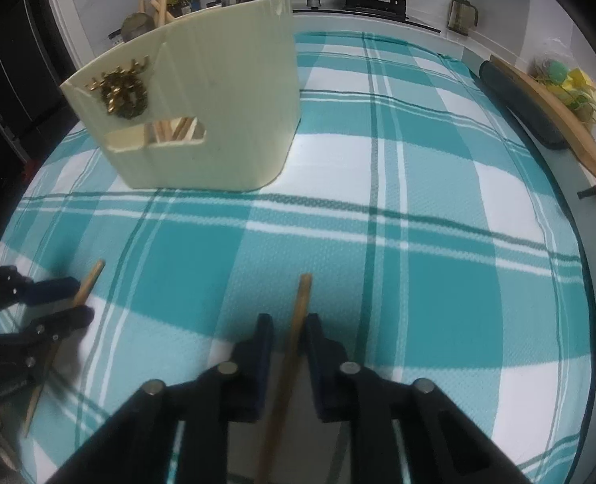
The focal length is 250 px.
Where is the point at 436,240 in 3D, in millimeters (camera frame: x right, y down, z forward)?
(91, -2, 142)

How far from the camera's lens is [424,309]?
0.121m

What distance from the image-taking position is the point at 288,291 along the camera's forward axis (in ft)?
0.435

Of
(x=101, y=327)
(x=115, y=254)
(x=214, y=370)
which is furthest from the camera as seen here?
(x=115, y=254)

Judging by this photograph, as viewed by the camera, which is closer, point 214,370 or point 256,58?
point 214,370

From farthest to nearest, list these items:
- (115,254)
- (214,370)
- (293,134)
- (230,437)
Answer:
(293,134)
(115,254)
(230,437)
(214,370)

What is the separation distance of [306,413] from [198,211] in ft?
0.477

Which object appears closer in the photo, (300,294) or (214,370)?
(214,370)

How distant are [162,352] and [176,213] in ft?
0.324

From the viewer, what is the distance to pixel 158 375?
109mm

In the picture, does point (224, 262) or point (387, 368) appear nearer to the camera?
point (387, 368)

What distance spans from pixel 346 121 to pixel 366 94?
73 mm

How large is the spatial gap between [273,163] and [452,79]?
15.71 inches

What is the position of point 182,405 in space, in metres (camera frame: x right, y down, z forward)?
(-0.037, 0.053, 0.060)

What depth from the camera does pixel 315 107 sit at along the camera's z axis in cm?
22.4

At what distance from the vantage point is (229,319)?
0.126 metres

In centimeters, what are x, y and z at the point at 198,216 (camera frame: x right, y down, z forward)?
(-7.0, -1.9, 16.2)

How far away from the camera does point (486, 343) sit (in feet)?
0.348

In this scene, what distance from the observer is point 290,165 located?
18.0cm

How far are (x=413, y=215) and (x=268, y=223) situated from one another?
97mm

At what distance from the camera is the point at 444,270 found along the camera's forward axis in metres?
0.132

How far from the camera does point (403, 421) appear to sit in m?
0.061

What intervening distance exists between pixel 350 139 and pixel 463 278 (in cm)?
14.0
